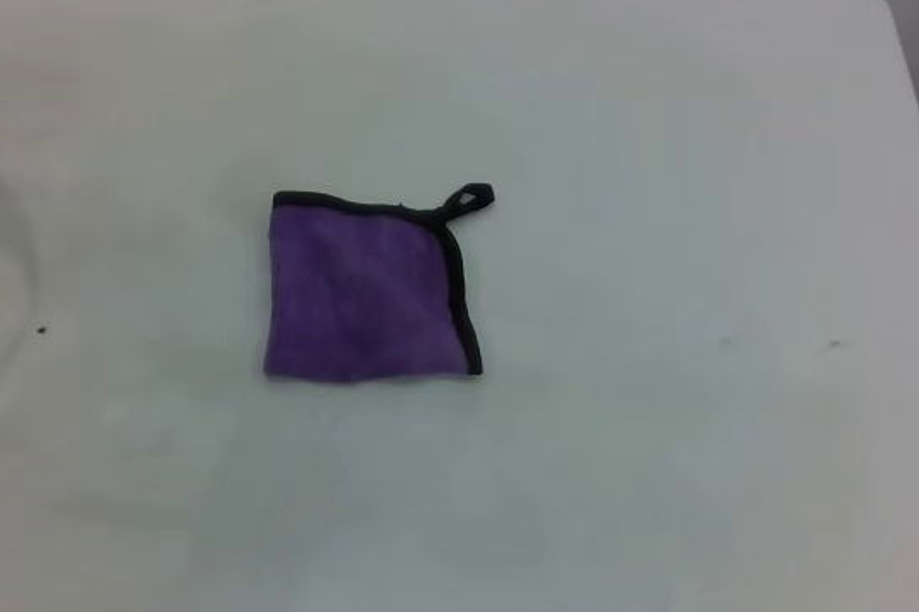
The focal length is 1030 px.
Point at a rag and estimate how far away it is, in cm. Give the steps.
Position in the image: (365, 289)
Endpoints: (272, 283), (463, 283)
Apparent span = 463 − 272 = 191 px
True span ≈ 10.7 cm
Depth = focal length × true span ÷ apparent span = 1030 × 10.7 ÷ 191 = 57.7 cm
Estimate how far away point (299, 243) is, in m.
0.59
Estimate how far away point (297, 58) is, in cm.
67.7
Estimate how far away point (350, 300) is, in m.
0.57
